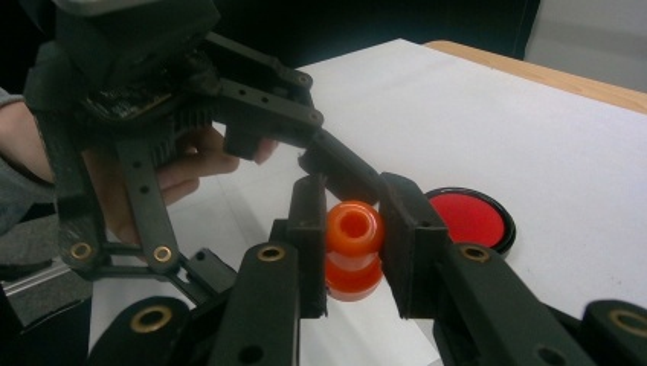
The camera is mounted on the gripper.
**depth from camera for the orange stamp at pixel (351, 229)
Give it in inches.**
3.8 in.

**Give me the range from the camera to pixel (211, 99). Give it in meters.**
0.137 m.

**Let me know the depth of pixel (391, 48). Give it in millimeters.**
551 mm.

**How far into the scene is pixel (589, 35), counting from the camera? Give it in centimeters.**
129.9 cm.

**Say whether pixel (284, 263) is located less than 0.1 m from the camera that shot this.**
Yes.

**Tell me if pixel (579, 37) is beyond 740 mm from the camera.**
Yes.

